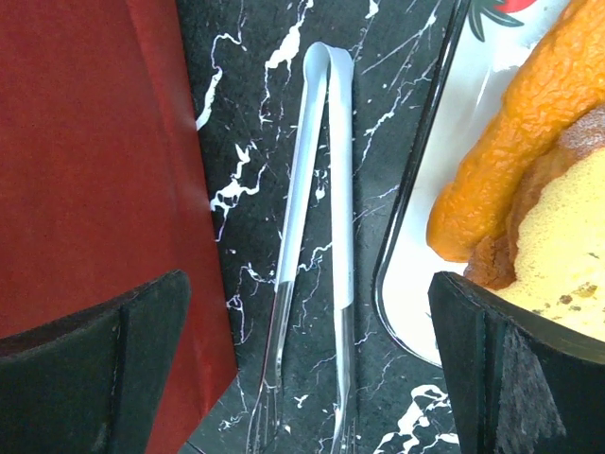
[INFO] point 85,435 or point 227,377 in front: point 85,435
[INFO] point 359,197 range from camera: 9.5 inches
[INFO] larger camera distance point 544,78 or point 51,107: point 51,107
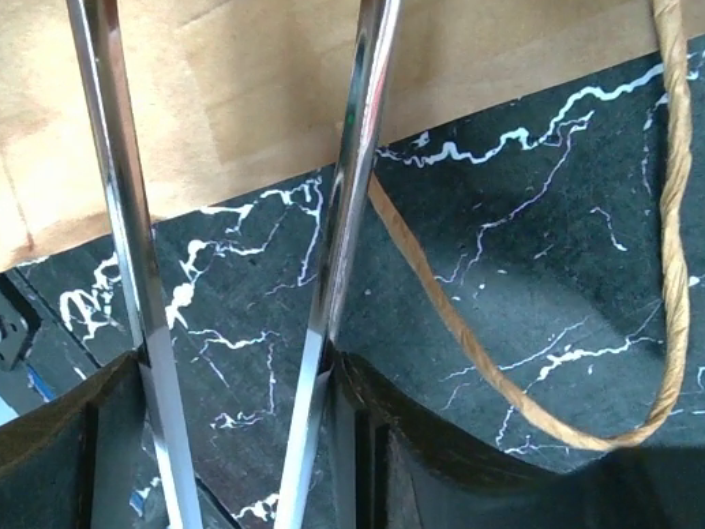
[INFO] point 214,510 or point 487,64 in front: point 487,64
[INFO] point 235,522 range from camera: 12.0 inches
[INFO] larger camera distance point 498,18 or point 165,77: point 165,77
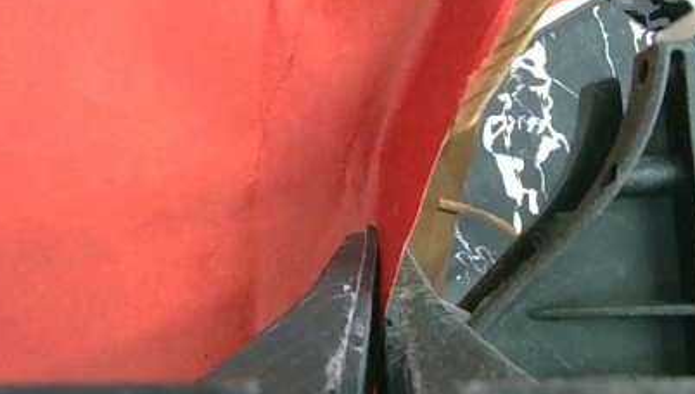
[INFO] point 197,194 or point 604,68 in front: point 197,194
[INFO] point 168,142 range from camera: 7.5 inches
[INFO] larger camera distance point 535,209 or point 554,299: point 535,209
